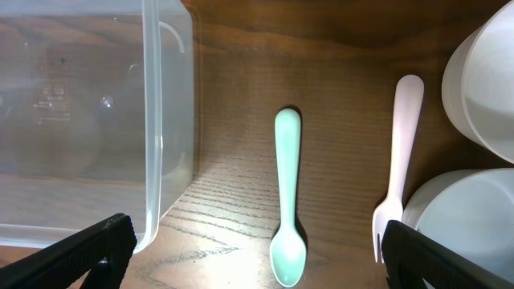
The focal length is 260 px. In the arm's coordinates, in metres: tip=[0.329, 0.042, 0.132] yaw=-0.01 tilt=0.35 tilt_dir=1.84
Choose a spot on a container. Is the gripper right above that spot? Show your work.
Container: at (97, 101)
Going straight down, the gripper lands at: (271, 167)
Offset right in the picture ≈ -0.169 m
Offset up in the picture ≈ 0.060 m
Picture right, in the arm's axes = (cos(yaw), sin(yaw)) = (cos(-0.01), sin(-0.01)) = (1.000, -0.010)
Picture up, in the arm's axes = (-sin(yaw), cos(yaw)) = (0.010, 1.000)
Move = offset right × picture right + offset up × picture up = -0.169 × (1.000, -0.010) + 0.060 × (0.010, 1.000) = (-0.168, 0.062) m
Goal = tip + move = (0.329, 0.042) + (-0.168, 0.062) = (0.161, 0.104) m
Length of the move = √((-0.168)² + 0.062²) = 0.179 m
Lined up (within 0.02 m)? 0.179 ≥ 0.02, so no
